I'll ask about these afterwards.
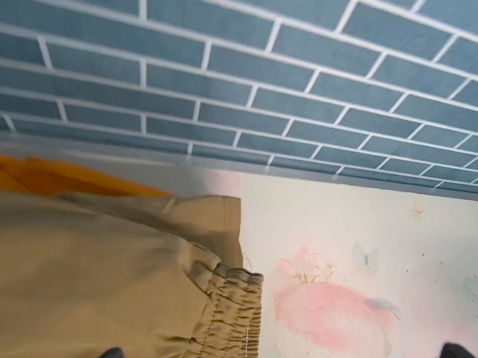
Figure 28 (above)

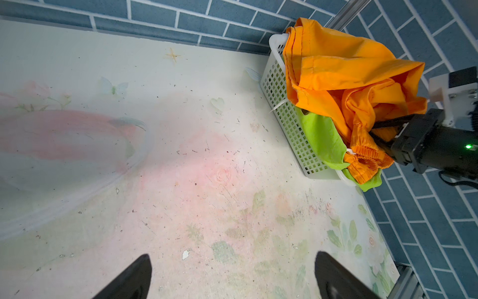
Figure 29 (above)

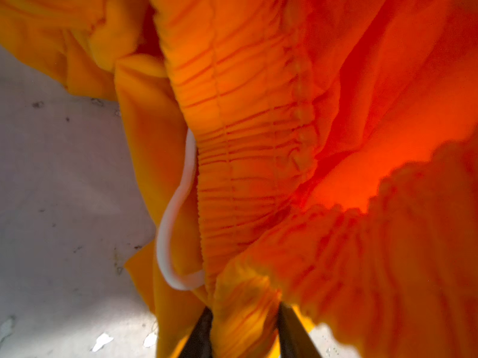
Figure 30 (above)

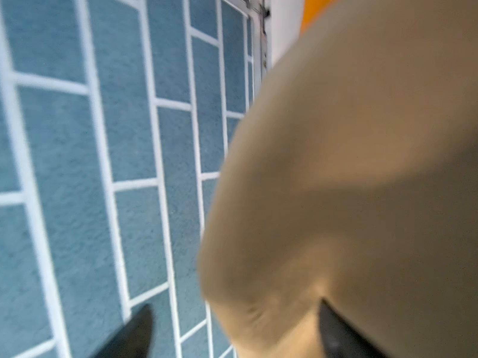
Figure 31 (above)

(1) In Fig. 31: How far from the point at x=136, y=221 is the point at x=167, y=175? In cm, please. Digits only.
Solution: 4.8
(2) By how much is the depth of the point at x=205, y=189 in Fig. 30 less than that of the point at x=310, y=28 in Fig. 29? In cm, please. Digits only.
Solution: 31.5
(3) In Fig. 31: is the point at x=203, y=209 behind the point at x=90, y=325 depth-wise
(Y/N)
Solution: Y
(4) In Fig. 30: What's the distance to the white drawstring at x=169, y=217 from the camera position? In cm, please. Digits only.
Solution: 8.6
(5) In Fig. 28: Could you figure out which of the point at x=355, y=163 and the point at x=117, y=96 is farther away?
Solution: point at x=355, y=163
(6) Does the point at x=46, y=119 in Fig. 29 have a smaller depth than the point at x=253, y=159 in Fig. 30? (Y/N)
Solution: N
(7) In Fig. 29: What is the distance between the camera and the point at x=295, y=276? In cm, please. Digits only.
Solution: 33.3
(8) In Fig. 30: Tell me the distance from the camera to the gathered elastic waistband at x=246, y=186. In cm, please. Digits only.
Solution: 7.9
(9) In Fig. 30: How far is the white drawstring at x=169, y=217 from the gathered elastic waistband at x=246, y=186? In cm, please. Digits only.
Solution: 3.6
